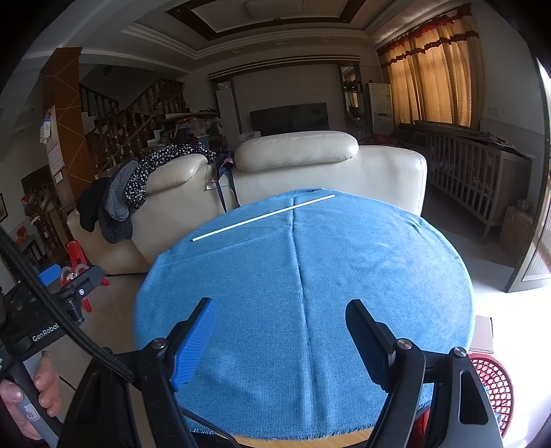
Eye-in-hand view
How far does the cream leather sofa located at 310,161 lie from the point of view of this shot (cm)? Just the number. 79.3
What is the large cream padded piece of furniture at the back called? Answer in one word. Sofa
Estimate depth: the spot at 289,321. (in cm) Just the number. 35.9
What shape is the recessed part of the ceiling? The recessed part of the ceiling is roughly rectangular.
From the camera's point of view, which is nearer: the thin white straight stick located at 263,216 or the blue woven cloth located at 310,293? blue woven cloth
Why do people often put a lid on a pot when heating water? A lid keeps heat and steam in, so the water boils faster.
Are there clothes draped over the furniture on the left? Yes, several dark garments are draped over it.
